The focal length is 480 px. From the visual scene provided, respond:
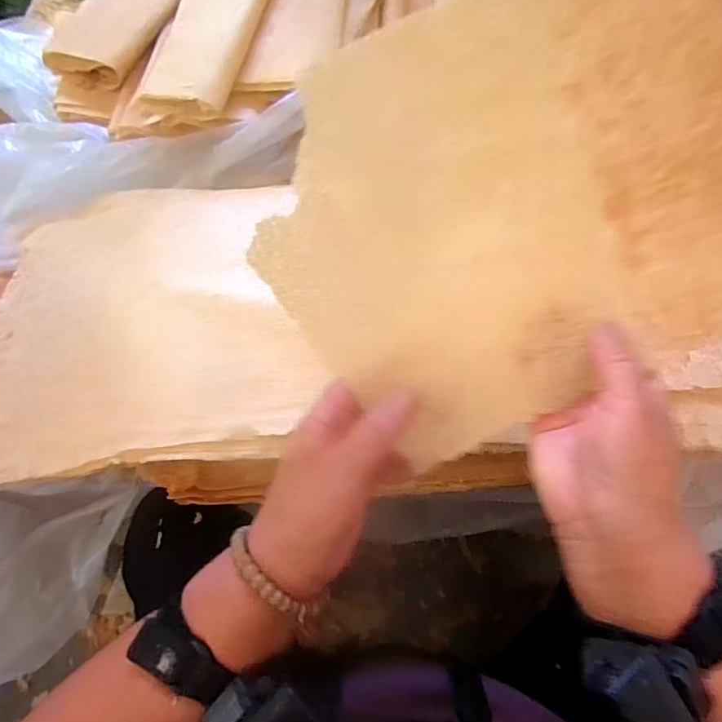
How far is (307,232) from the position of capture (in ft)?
0.811

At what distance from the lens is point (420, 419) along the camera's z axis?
0.311m

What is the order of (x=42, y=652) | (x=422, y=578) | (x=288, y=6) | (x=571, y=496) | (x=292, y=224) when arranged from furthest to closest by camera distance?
(x=422, y=578) → (x=288, y=6) → (x=42, y=652) → (x=571, y=496) → (x=292, y=224)

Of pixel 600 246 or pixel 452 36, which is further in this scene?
pixel 600 246

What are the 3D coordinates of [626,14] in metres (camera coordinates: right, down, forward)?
(0.155, -0.203, 0.288)

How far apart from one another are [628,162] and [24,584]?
0.676m

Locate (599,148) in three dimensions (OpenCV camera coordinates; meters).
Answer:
(0.145, -0.130, 0.299)

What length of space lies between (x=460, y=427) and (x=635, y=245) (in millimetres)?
159

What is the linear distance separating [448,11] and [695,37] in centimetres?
15.3

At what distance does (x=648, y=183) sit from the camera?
0.306 metres

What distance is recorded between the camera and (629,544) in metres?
0.248

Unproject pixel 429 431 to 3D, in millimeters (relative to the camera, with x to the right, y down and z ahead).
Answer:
(44, 47, 312)

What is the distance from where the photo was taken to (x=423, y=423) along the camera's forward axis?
0.311 m

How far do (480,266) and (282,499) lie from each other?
18.2cm

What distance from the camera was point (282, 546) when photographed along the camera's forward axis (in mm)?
254

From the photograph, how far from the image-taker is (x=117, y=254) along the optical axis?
1.578 feet

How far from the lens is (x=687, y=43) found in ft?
0.971

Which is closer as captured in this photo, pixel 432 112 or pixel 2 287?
pixel 432 112

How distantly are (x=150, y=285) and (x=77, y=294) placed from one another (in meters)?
0.079

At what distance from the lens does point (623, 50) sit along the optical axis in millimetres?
290

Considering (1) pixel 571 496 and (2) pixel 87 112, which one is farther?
(2) pixel 87 112

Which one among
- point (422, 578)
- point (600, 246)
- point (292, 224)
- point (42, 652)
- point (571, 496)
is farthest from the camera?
point (422, 578)

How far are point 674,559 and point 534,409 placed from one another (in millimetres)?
107
